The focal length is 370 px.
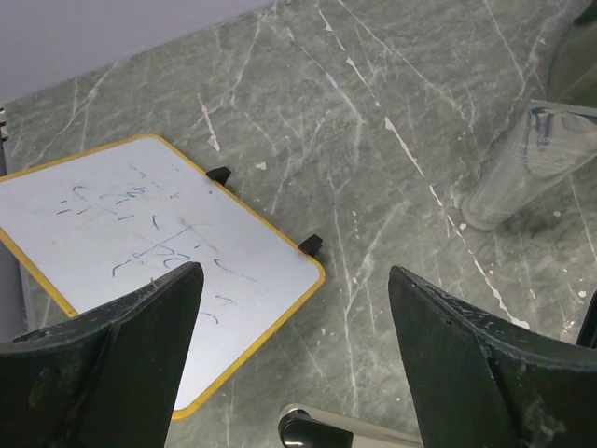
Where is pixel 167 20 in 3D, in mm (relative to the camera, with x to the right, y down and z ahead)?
(-195, -310, 543)

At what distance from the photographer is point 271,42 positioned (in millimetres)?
550

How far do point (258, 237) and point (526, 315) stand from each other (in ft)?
1.00

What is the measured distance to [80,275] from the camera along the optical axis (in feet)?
1.02

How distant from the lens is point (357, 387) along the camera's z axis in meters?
0.38

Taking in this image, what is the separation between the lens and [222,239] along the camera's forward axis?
386mm

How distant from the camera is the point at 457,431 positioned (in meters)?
0.09

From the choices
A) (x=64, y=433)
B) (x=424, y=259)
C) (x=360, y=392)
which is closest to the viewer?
(x=64, y=433)

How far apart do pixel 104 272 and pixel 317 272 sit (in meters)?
0.21

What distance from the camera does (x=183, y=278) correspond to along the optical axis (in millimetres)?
130

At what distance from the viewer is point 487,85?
497mm

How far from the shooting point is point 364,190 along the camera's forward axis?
1.499 ft

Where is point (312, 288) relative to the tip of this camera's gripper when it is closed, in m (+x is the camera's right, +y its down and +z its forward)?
(0.014, 0.045, 0.226)

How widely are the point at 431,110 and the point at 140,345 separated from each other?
0.49 metres

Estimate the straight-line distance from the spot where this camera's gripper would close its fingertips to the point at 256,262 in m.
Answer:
0.23

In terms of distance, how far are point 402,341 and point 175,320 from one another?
79 millimetres

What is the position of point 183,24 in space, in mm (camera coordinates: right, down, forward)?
(-176, -311, 558)

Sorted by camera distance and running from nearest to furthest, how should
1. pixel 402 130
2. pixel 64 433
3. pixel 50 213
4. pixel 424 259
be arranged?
pixel 64 433 → pixel 50 213 → pixel 424 259 → pixel 402 130

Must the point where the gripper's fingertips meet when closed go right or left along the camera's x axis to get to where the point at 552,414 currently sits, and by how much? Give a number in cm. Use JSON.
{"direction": "right", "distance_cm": 3.9}

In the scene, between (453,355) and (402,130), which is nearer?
(453,355)

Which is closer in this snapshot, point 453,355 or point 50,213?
point 453,355

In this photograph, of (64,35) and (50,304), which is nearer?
(50,304)

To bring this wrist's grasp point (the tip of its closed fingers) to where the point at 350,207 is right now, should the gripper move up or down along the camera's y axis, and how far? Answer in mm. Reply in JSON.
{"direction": "up", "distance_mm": 42}

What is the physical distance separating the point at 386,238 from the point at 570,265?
0.21 metres

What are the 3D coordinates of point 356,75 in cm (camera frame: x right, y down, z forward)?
(8.4, -21.6, 51.8)

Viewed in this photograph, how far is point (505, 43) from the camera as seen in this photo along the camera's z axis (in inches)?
20.45

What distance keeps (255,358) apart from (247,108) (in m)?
0.33
